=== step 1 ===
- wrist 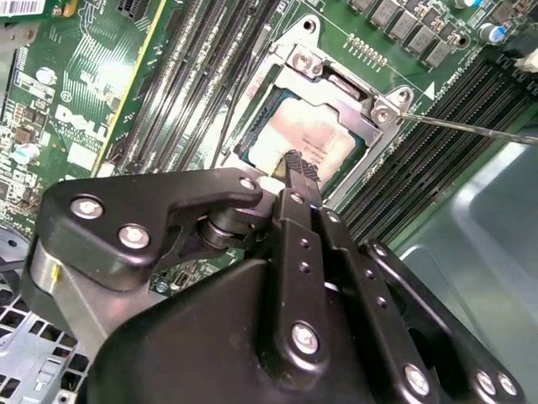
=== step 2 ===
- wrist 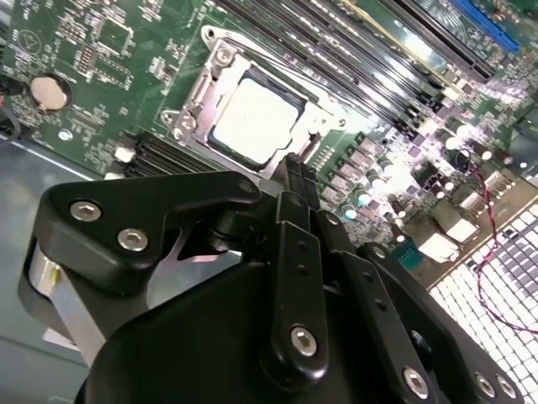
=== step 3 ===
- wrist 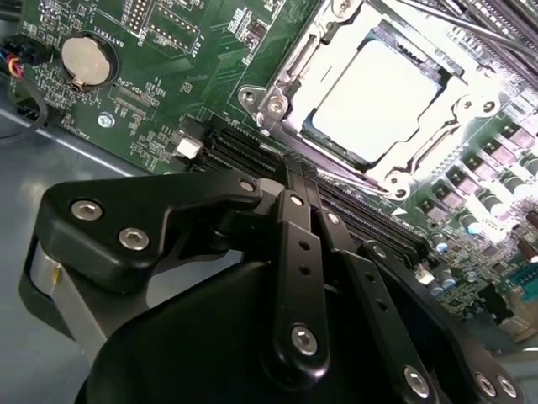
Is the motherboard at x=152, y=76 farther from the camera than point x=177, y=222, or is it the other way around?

the motherboard at x=152, y=76

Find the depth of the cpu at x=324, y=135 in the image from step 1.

approximately 16.2 cm

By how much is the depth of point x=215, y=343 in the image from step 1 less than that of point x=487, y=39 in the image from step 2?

12.4 cm

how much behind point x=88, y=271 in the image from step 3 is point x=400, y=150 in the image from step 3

approximately 8.8 cm

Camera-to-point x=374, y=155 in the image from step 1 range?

approximately 17.4 cm

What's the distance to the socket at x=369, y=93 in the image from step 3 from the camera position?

approximately 14.1 cm

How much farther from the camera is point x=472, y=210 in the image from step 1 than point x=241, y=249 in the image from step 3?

6.6 cm

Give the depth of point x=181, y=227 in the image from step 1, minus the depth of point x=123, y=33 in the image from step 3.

-4.3 cm

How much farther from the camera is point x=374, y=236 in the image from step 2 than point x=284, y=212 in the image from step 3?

14.9 cm

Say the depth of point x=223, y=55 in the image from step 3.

approximately 14.2 cm

